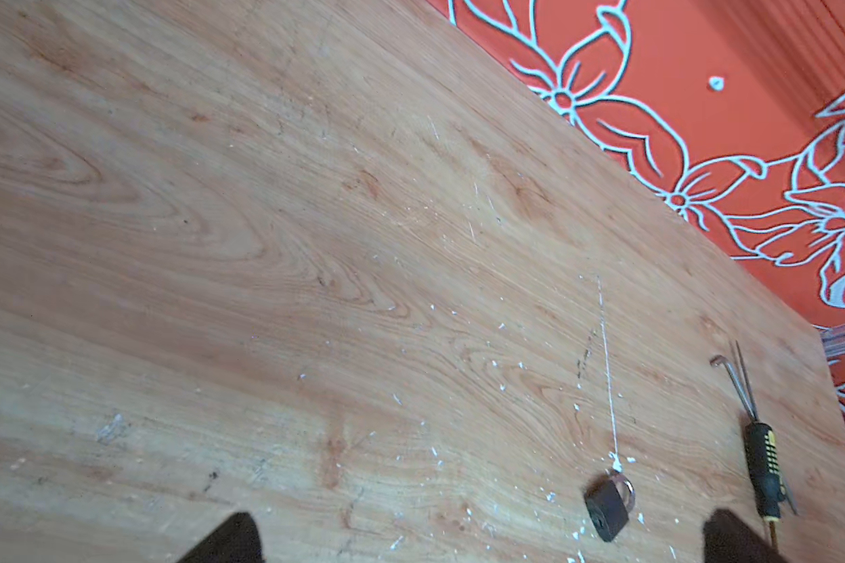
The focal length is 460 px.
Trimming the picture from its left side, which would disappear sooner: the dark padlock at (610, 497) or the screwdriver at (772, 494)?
The dark padlock
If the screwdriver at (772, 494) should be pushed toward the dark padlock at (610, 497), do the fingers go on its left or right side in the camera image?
Right
